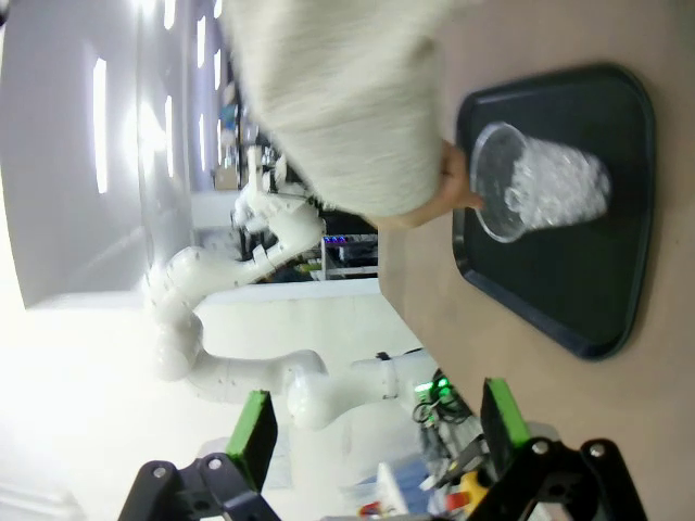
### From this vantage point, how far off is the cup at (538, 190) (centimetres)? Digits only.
26

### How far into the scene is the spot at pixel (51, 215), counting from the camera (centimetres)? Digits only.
218

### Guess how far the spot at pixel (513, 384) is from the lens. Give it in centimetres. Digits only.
46

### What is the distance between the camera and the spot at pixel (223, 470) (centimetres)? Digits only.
10

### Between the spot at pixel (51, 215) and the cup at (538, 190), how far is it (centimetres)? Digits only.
297

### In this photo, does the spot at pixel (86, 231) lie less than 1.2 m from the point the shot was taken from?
Nope

